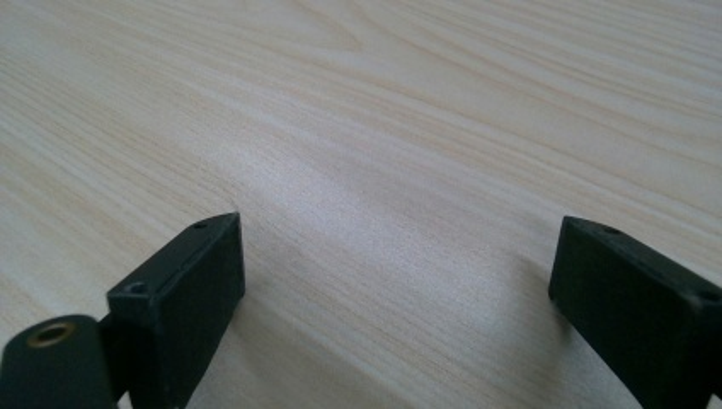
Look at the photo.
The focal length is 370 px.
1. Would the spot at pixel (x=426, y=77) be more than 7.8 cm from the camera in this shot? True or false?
True.
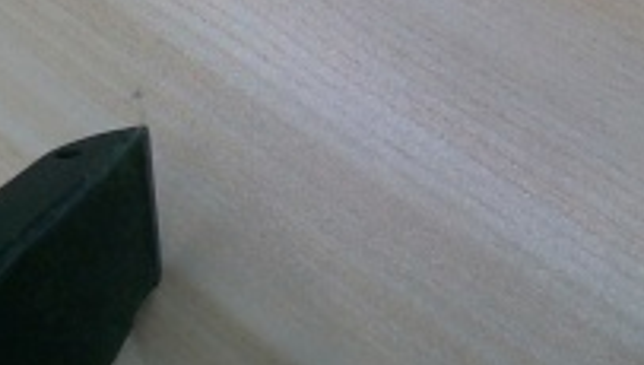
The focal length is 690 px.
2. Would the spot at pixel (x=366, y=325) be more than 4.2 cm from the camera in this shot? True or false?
True.
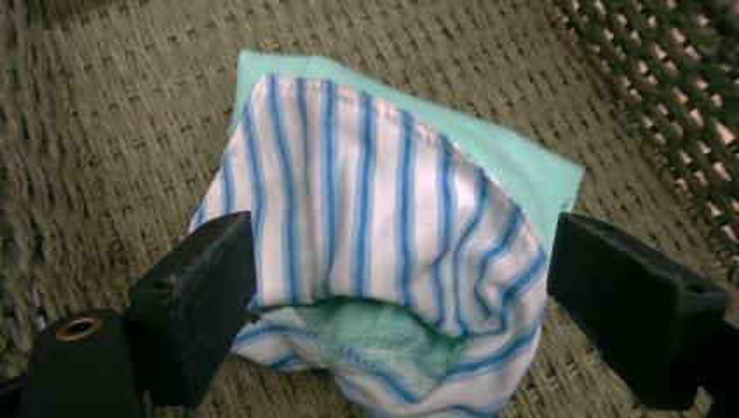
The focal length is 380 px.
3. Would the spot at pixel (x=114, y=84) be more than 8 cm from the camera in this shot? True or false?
True.
